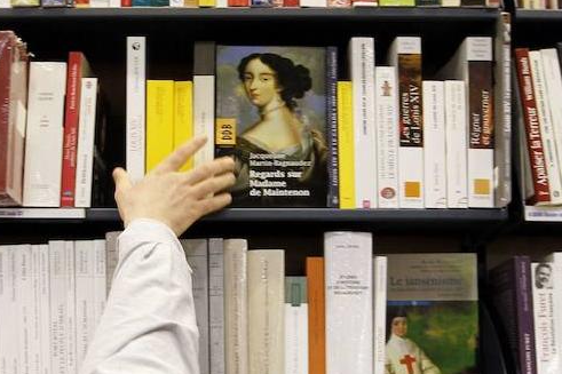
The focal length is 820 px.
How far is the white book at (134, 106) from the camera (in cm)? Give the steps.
Edges: (137, 36), (135, 177)
Real size ≈ 27.2 cm
Size in the image = √((137 − 135)² + (177 − 36)²) = 141 px
Depth = focal length × real size / size in the image = 820 × 27.2 / 141 = 158.2 cm
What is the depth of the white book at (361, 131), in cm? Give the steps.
Edges: (361, 37), (367, 208)
Real size ≈ 33.0 cm
Size in the image = √((367 − 361)² + (208 − 37)²) = 171 px
Depth = focal length × real size / size in the image = 820 × 33.0 / 171 = 158.2 cm
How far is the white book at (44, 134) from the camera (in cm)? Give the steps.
Edges: (47, 61), (40, 207)
Real size ≈ 27.9 cm
Size in the image = √((47 − 40)² + (207 − 61)²) = 146 px
Depth = focal length × real size / size in the image = 820 × 27.9 / 146 = 156.7 cm
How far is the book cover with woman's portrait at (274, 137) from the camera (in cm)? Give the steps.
Edges: (274, 46), (274, 206)
Real size ≈ 31.1 cm
Size in the image = 206 − 46 = 160 px
Depth = focal length × real size / size in the image = 820 × 31.1 / 160 = 159.4 cm
